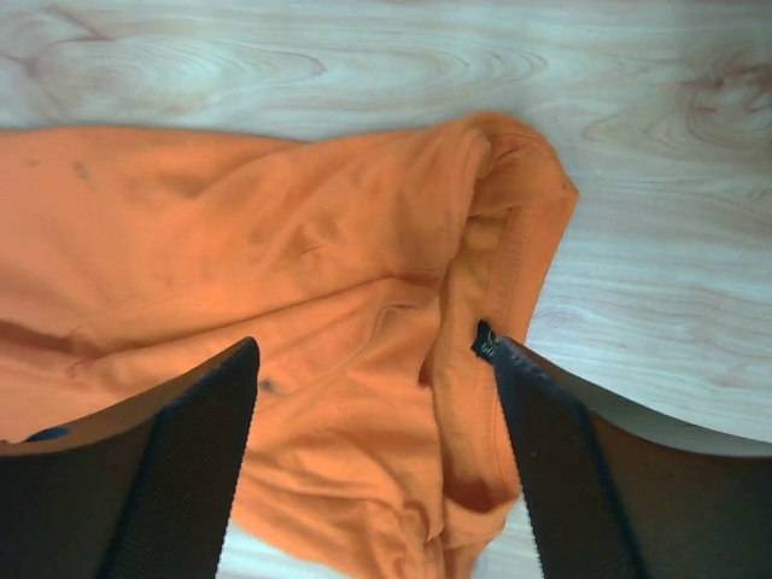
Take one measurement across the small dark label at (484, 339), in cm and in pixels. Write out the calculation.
True span ≈ 1.6 cm
Edge pixels: (481, 358), (487, 323)
Span in the image = √((487 − 481)² + (358 − 323)²) = 36 px
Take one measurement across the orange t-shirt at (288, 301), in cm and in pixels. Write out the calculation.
True span ≈ 20.1 cm
Edge pixels: (288, 141), (288, 551)
Span in the image = 551 − 141 = 410 px
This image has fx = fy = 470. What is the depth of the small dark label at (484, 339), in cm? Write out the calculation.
Depth = focal length × true span / span in the image = 470 × 1.6 / 36 = 20.9 cm
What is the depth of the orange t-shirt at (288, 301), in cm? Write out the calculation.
Depth = focal length × true span / span in the image = 470 × 20.1 / 410 = 23.0 cm
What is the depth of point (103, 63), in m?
0.221
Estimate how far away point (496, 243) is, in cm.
20.9
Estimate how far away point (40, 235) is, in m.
0.234
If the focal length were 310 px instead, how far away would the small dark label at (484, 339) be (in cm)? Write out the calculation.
Depth = focal length × true span / span in the image = 310 × 1.6 / 36 = 13.8 cm
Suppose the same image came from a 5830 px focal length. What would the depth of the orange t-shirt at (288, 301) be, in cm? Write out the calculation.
Depth = focal length × true span / span in the image = 5830 × 20.1 / 410 = 285.8 cm
